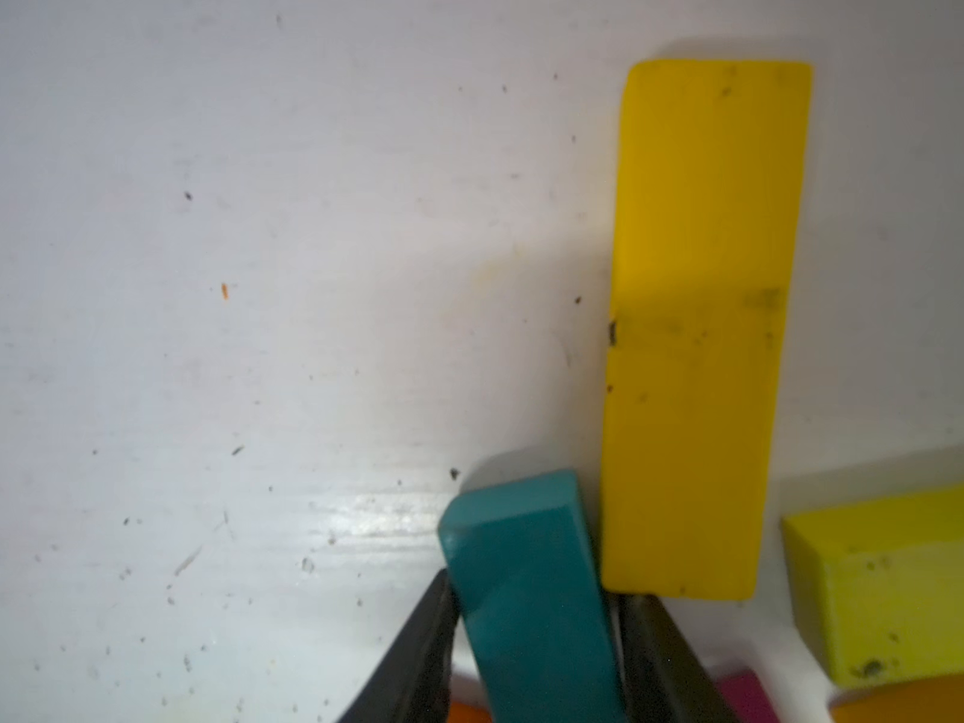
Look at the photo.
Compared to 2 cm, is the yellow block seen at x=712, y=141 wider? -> Yep.
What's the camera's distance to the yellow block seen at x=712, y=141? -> 6.8 cm.
